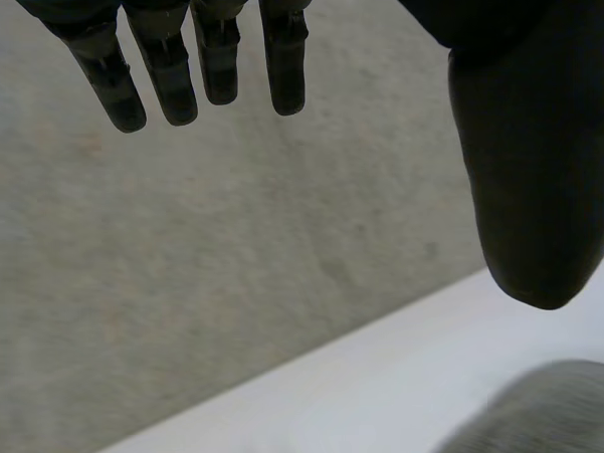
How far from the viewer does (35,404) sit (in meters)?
0.51

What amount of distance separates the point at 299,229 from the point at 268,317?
14.7 centimetres

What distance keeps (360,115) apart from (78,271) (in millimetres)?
500

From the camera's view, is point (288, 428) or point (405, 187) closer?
point (288, 428)

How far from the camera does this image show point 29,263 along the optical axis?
1.718ft

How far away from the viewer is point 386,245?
2.207 feet

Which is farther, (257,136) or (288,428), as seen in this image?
(257,136)

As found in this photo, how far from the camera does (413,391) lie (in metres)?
0.40

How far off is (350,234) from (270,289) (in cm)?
16.0

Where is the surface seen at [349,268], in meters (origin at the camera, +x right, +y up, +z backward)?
(0.077, -0.070, -0.651)

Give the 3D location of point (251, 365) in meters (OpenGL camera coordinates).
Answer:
(-0.076, -0.211, -0.595)

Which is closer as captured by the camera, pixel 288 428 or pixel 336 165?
pixel 288 428

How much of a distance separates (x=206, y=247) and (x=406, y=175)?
1.189ft

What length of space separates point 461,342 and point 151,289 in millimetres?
421

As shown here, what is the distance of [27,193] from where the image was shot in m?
0.53

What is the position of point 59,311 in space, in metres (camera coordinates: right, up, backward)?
(-0.332, -0.117, -0.529)

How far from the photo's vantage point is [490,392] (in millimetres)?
358

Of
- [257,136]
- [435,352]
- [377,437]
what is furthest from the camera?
[257,136]

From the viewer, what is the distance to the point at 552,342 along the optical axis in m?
0.40

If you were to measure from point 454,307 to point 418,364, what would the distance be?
6.62 inches

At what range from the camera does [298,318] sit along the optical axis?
62.1cm

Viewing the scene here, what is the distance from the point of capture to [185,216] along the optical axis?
0.58m

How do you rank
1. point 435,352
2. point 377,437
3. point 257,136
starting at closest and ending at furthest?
point 377,437 → point 435,352 → point 257,136
